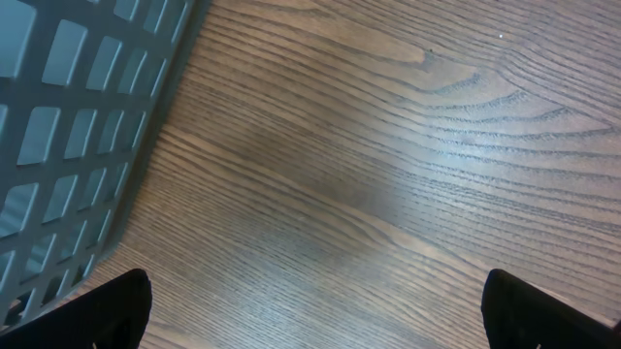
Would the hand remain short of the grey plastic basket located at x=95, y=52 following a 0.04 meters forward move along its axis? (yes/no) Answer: yes
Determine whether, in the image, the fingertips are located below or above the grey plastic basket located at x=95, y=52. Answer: below
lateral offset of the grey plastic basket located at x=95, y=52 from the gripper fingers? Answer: 0.099 meters to the left
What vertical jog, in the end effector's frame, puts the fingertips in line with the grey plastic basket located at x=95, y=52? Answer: 0.060 meters up
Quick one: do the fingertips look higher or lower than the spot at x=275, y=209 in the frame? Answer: lower
